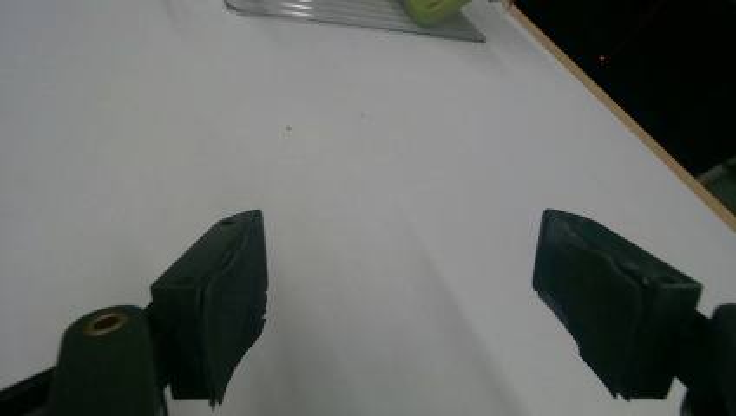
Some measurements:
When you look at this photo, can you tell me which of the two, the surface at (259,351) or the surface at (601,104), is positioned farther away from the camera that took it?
surface at (601,104)

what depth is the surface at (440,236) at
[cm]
19.6

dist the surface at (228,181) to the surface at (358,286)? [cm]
7.4

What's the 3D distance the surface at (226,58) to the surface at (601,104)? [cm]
36.6

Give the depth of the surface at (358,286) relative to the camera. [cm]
16.1

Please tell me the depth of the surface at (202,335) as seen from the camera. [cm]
6.2

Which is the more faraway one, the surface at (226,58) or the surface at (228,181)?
surface at (226,58)

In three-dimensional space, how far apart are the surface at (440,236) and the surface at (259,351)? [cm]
10.5

